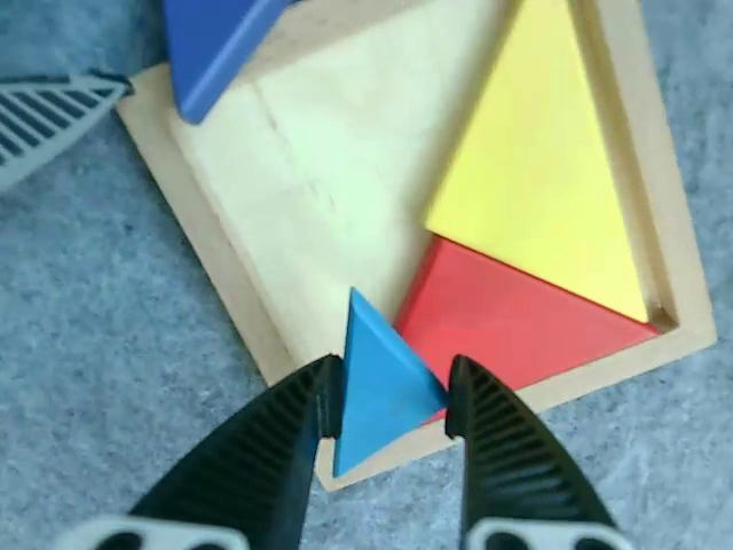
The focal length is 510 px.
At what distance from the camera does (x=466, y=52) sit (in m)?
0.127

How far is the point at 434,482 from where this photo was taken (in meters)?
0.164

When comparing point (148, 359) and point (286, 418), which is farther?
point (148, 359)

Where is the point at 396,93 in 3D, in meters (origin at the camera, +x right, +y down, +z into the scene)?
(0.004, -0.045, 0.128)

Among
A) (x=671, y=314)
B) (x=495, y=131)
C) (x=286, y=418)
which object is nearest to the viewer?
(x=286, y=418)

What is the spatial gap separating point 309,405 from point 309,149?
6.5 centimetres

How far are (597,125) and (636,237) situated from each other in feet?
0.113

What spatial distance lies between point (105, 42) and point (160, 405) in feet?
0.316

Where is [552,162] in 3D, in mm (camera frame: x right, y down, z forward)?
(42, -28, 127)

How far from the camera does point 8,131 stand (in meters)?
0.089

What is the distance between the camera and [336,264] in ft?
0.457

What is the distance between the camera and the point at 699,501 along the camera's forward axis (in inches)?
6.83

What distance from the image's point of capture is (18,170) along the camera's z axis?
0.090 m

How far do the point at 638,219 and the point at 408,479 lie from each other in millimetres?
102

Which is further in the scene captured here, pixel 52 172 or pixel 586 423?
pixel 586 423

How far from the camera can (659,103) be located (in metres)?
0.126

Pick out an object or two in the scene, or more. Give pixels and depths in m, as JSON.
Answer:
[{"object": "yellow triangle", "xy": [538, 172], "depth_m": 0.127}, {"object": "light blue triangle", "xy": [378, 395], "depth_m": 0.112}]

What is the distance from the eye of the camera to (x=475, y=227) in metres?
0.129
